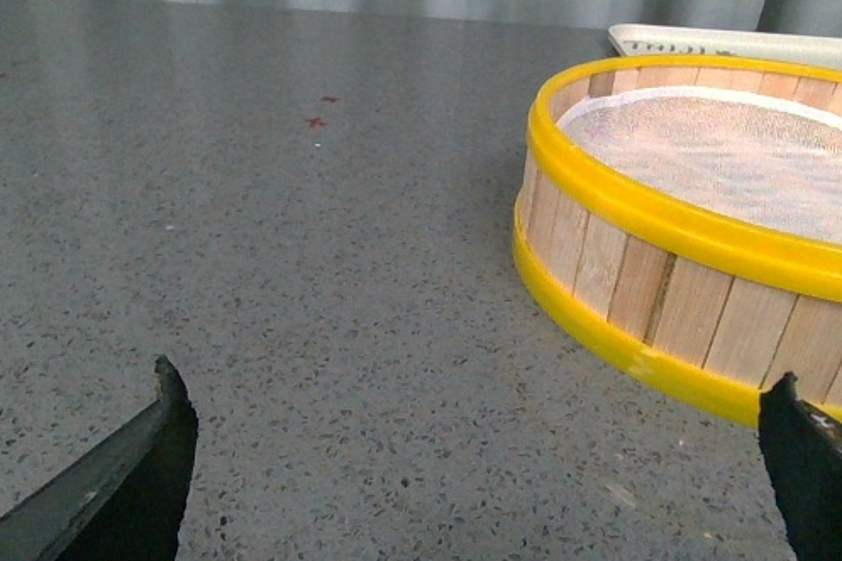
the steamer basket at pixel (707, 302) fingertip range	0.14m
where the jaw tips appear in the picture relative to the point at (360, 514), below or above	above
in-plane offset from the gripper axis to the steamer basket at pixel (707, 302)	0.08m right, then 0.04m down
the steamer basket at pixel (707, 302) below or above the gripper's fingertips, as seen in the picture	above
